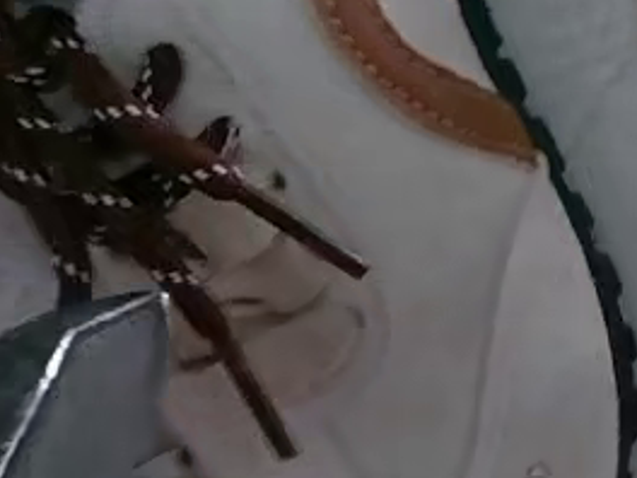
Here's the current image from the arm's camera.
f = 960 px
> Find the distance between pixel x=117, y=191 and the camera.
around 11.4 centimeters
> How far are the boxed shoe at x=428, y=257 and pixel x=117, y=191 from each other?
around 4.1 centimeters
> i need the depth for the boxed shoe at x=428, y=257
around 12.7 centimeters
> I'm trying to figure out if pixel x=464, y=206 or pixel x=63, y=327 is closer to the camera. Which?
pixel x=63, y=327
> How far does the camera sit from pixel x=150, y=8?
around 11.5 centimeters
> What distance separates pixel x=196, y=358 from the camera?
around 12.5 centimeters
> Check whether the distance from the camera to pixel x=560, y=315 exceeds 8 centimeters.
yep
